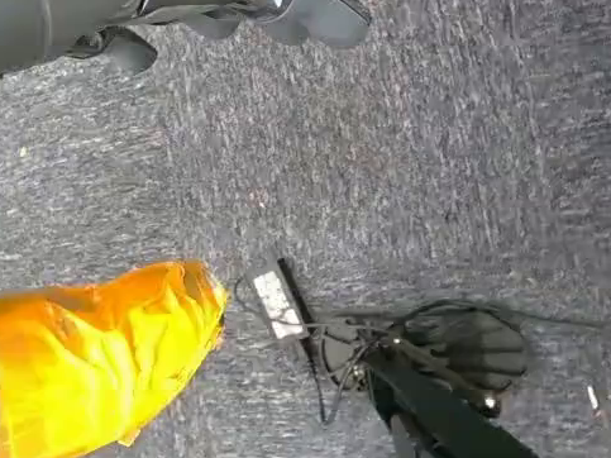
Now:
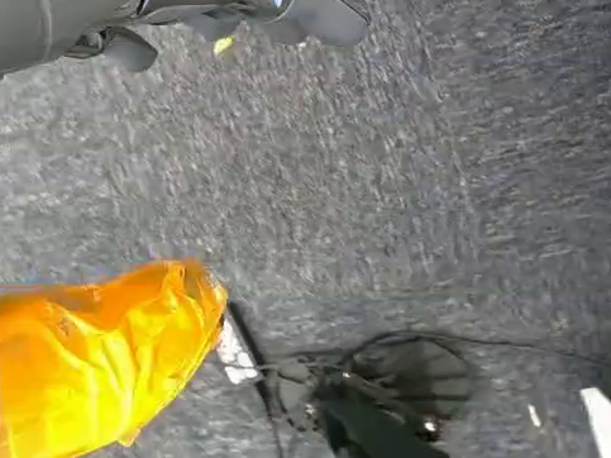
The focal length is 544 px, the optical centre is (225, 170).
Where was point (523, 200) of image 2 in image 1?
[604, 174]
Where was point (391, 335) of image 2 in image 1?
[445, 304]
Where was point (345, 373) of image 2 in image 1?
[395, 339]
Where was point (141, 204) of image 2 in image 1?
[194, 154]
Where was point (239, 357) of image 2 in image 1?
[286, 313]
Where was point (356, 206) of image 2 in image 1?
[418, 170]
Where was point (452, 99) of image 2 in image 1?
[534, 60]
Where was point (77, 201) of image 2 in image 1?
[131, 148]
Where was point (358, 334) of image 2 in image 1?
[410, 300]
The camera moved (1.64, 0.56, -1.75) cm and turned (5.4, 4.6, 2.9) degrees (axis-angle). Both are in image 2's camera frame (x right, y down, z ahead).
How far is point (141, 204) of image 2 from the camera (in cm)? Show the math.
In image 1: (194, 154)
Lens distortion: small
Without the rotation = (194, 154) rotated by (-5.4, -4.6, -2.9) degrees = (150, 208)
Parallax in x = 150 - 141 = 9 px, too small to triangulate
Estimated depth ≈ 81.2 cm
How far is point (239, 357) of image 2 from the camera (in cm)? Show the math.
In image 1: (286, 313)
Lens distortion: small
Without the rotation = (286, 313) rotated by (-5.4, -4.6, -2.9) degrees = (252, 366)
Parallax in x = 252 - 239 = 13 px
Pixels from centre = 252 - 225 = 27 px
Depth = (focal length · move right - pixels from centre · move ahead) / parallax = (544 · 1.64 - 27 · (-1.75)) / 13 = (892.16 - (-47.25)) / 13 = 939.41 / 13 = 72.3 cm
